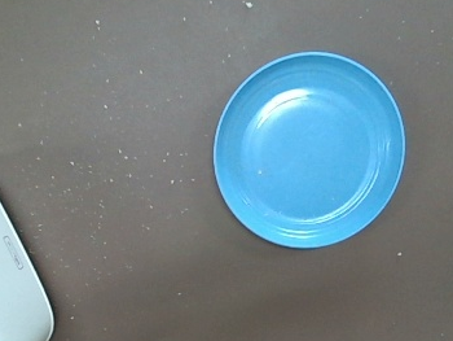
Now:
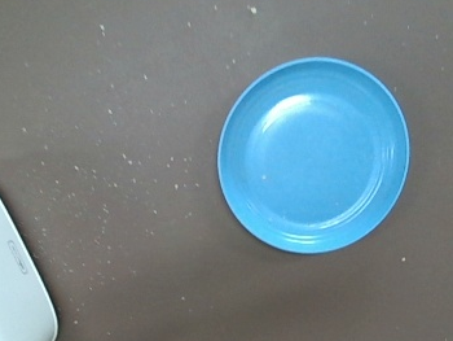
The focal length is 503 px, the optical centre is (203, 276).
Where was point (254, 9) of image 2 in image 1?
[249, 4]
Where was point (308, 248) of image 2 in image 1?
[304, 243]
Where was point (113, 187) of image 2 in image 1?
[109, 182]
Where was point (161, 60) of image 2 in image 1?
[156, 54]
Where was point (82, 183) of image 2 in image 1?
[77, 178]
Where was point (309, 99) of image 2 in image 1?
[305, 93]
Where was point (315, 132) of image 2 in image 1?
[310, 127]
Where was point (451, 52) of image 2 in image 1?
[446, 46]
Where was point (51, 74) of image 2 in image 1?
[46, 69]
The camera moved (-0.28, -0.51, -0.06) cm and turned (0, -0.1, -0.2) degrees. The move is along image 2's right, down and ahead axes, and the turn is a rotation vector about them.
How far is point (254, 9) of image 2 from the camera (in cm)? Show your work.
Same point in image 1: (249, 4)
Lens distortion: small
With the camera's turn undone = (249, 4) rotated by (0, 0.1, 0.2) degrees = (251, 4)
Parallax in y = 4 - 9 = -5 px, too small to triangulate
Depth ≈ 50.4 cm
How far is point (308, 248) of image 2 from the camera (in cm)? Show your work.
Same point in image 1: (304, 243)
Lens distortion: small
With the camera's turn undone = (304, 243) rotated by (0, 0.1, 0.2) degrees = (305, 243)
Parallax in y = 243 - 248 = -5 px, too small to triangulate
Depth ≈ 54.6 cm
